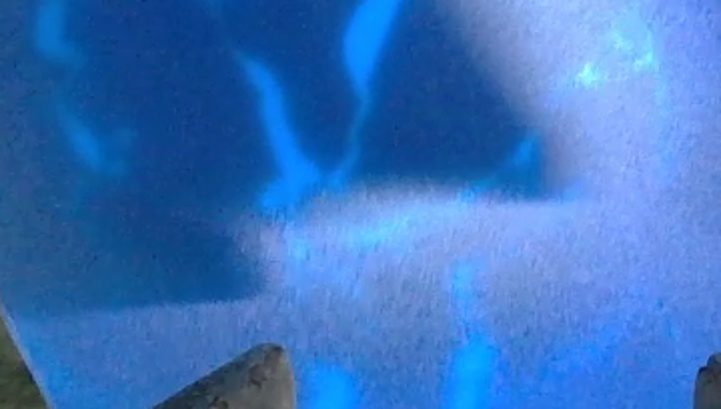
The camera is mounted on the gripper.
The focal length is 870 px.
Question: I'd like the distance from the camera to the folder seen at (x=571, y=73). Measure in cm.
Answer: 15.6 centimetres

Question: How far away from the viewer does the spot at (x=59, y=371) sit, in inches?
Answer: 7.2 inches

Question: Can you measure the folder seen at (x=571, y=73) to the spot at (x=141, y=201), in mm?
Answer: 80 millimetres

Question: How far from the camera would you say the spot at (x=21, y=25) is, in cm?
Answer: 13.9 centimetres

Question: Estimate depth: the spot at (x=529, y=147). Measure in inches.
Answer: 6.5 inches

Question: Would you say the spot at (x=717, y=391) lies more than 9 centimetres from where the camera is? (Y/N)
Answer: Y

